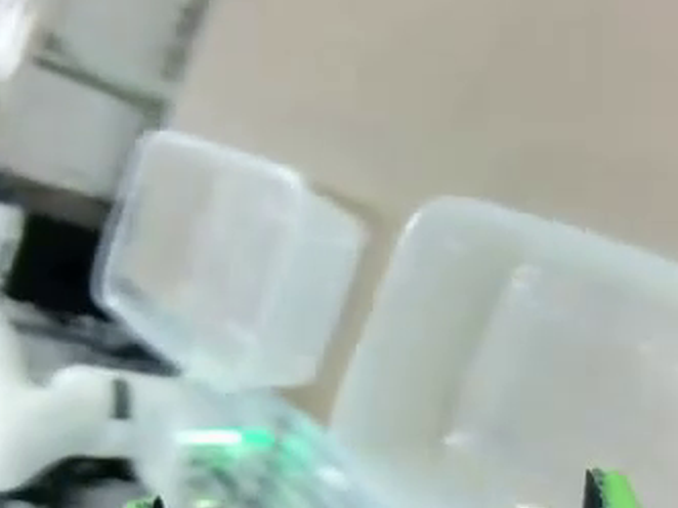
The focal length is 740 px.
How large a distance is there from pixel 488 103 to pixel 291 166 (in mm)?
252

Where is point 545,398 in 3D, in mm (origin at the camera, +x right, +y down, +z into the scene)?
(149, 102, 515)

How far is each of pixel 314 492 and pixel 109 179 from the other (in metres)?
2.373

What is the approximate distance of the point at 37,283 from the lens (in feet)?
6.140

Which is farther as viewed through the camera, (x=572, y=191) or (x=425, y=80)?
(x=425, y=80)

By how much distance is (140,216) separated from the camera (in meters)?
1.040

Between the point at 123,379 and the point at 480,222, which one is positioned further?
the point at 123,379

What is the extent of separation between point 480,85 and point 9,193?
168.1cm

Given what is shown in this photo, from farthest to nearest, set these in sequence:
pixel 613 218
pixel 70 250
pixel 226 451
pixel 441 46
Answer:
pixel 70 250 > pixel 226 451 > pixel 441 46 > pixel 613 218

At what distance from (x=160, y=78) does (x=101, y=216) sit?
3.375ft

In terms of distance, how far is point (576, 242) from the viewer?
0.509 m

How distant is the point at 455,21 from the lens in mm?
679

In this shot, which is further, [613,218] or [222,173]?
[222,173]

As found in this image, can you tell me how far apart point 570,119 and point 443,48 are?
0.171 m

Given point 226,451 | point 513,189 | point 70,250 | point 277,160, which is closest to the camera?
point 513,189

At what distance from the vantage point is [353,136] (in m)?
0.743

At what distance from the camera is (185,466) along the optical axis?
0.936 m

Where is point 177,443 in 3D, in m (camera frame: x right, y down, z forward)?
(-0.210, 0.241, 0.923)

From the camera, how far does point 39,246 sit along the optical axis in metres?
1.849

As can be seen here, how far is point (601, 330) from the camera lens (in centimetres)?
49.6

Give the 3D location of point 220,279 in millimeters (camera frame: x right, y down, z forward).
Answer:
(-137, 29, 855)

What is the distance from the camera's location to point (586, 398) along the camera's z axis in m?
0.491

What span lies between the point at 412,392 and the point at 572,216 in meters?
0.196
